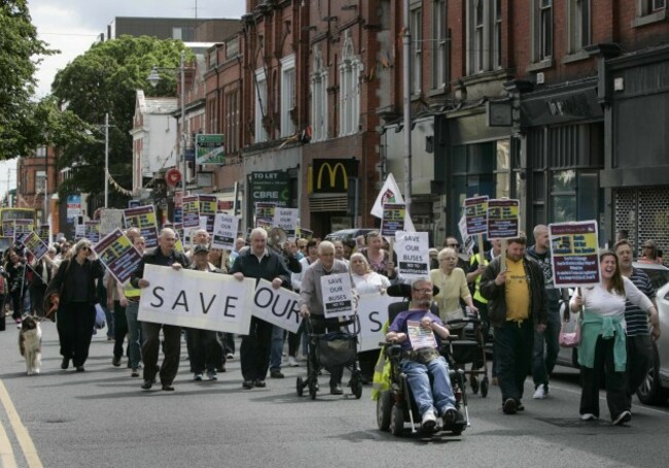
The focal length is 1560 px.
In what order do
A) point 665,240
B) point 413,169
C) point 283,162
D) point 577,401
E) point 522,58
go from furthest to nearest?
point 283,162 > point 413,169 > point 522,58 > point 665,240 > point 577,401

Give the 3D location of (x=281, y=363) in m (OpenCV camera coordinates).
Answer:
(-0.75, 1.84, 22.14)

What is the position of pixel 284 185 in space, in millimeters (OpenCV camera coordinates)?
(-1709, -1674, 53312)

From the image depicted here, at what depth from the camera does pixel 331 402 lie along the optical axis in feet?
55.7

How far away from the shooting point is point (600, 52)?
94.7ft

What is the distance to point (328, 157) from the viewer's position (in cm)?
4856

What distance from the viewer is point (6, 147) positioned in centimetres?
4684

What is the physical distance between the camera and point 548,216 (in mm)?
31953

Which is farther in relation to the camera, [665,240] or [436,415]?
[665,240]

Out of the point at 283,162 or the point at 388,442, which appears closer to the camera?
the point at 388,442

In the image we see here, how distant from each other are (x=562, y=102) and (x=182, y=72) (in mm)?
37387

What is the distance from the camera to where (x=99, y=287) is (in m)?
24.7

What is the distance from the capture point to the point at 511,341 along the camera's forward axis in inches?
624

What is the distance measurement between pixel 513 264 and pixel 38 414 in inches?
198

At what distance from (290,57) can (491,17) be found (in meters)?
20.0

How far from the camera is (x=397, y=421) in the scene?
13.6 metres

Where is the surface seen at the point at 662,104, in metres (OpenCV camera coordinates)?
(5.70, -2.25, 27.09)

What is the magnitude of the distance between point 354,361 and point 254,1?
45820mm

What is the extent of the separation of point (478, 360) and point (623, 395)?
2681 mm

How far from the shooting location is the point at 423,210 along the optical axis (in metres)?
39.9

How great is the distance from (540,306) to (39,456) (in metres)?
5.78

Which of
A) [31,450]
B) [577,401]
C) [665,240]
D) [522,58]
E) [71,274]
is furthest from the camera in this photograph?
[522,58]

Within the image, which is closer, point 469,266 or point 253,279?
point 253,279
